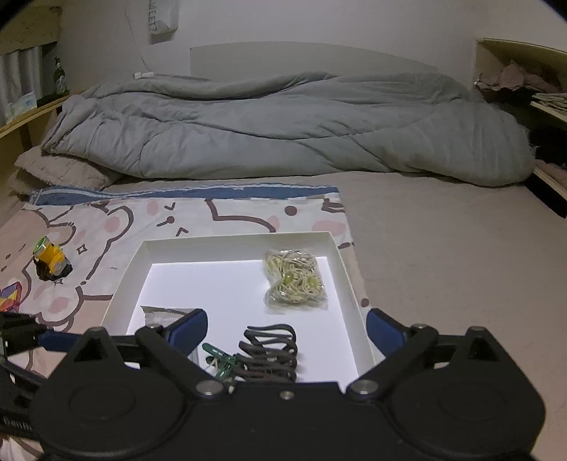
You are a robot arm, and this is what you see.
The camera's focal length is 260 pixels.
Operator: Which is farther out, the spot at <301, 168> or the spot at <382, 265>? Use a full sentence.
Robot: Measured from the camera, the farther of the spot at <301, 168> and the spot at <382, 265> is the spot at <301, 168>.
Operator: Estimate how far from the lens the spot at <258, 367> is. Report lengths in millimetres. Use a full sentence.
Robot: The spot at <258, 367> has a depth from the camera of 244 millimetres.
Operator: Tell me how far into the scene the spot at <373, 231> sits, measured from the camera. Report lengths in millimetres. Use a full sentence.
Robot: The photo places the spot at <373, 231> at a depth of 514 millimetres.
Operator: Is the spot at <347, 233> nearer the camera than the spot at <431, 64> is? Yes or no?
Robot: Yes
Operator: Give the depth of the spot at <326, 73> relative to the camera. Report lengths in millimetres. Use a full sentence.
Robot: The spot at <326, 73> lies at roughly 902 millimetres from the camera.
